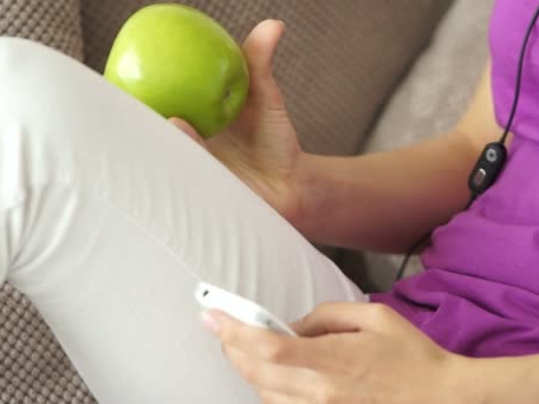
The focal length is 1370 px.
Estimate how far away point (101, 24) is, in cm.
104.4
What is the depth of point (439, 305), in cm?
90.4
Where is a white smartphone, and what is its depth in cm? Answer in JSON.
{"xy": [239, 308], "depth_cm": 72.0}
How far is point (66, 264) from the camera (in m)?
0.75
